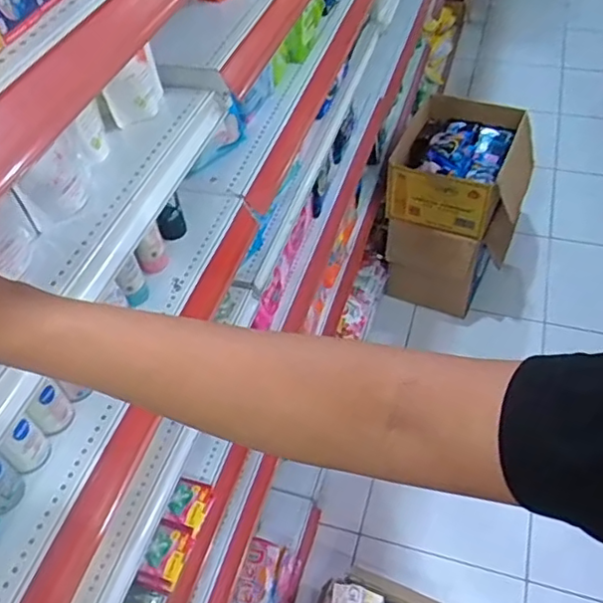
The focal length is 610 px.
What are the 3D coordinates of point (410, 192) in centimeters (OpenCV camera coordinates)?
(29.8, -29.8, 167.5)

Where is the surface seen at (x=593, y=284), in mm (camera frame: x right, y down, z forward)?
(929, -55, 1950)

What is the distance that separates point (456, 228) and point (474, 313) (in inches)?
14.52

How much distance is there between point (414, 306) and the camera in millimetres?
1960

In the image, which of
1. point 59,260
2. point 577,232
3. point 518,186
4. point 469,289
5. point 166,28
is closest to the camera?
point 59,260

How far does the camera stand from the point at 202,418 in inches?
13.76

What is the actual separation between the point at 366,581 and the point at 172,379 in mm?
1080

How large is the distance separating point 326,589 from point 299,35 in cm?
105.2

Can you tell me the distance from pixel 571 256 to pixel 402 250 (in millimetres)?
633

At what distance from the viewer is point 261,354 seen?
34.8 cm

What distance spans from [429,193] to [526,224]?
2.133 feet

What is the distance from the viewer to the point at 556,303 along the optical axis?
1.91m

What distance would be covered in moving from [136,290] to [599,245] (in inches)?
71.34

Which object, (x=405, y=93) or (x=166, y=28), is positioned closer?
(x=166, y=28)

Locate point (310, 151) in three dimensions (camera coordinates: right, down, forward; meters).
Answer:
(0.019, -0.298, 1.219)

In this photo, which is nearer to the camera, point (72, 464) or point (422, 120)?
point (72, 464)

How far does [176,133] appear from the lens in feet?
2.15

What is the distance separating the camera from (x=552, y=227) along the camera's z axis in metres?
2.12

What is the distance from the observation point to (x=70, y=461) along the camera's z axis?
0.57m

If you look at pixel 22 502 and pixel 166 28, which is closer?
pixel 22 502

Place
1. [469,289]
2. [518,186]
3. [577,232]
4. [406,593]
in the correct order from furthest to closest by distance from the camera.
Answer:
[577,232] > [469,289] > [518,186] > [406,593]

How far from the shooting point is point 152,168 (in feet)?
2.01

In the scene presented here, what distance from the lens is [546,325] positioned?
1.89m
